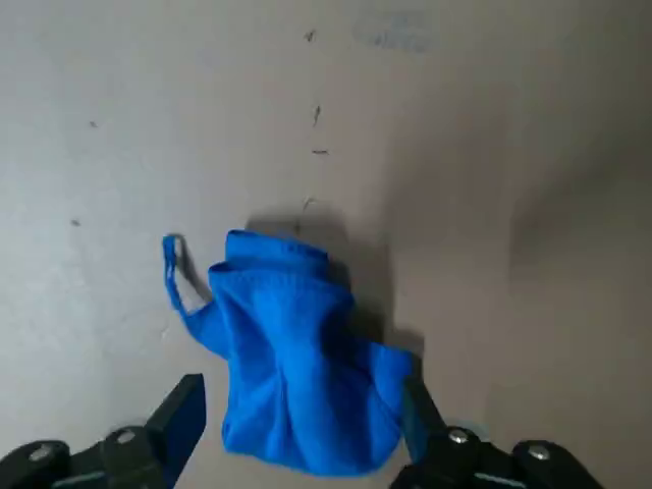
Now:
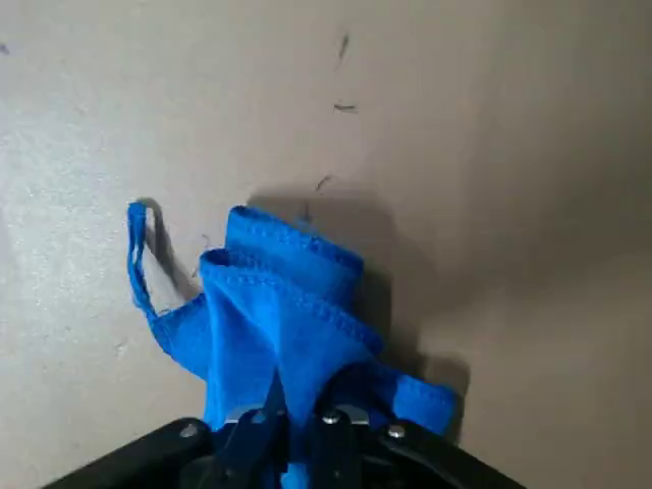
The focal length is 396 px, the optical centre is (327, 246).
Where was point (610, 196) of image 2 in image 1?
[506, 203]
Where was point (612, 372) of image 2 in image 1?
[529, 333]
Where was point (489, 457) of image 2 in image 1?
[447, 409]
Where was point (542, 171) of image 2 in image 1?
[456, 188]
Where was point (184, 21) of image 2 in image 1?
[209, 103]
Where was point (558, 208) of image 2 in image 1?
[471, 213]
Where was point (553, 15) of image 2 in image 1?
[448, 88]
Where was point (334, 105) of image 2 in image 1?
[311, 151]
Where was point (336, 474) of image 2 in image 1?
on the gripper
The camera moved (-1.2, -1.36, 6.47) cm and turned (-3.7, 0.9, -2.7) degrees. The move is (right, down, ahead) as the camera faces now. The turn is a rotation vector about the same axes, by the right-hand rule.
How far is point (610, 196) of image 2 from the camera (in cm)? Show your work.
Same point in image 1: (506, 203)
Lens distortion: small
With the camera's turn undone = (506, 203) rotated by (3.7, -0.9, 2.7) degrees = (502, 186)
Parallax in x = 502 − 610 = -108 px
Pixels from centre = 502 − 327 = 175 px
Depth = (focal length × move right − pixels from centre × move ahead) ÷ parallax = (396 × (-1.2) − 175 × 6.47) ÷ (-108) = (-475.2 − 1132.25) ÷ (-108) = -1607.45 ÷ (-108) = 14.9 cm
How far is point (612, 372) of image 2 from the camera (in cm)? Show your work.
Same point in image 1: (529, 333)
Lens distortion: small
With the camera's turn undone = (529, 333) rotated by (3.7, -0.9, 2.7) degrees = (515, 315)
Parallax in x = 515 − 612 = -97 px
Pixels from centre = 515 − 327 = 188 px
Depth = (focal length × move right − pixels from centre × move ahead) ÷ parallax = (396 × (-1.2) − 188 × 6.47) ÷ (-97) = (-475.2 − 1216.36) ÷ (-97) = -1691.56 ÷ (-97) = 17.4 cm
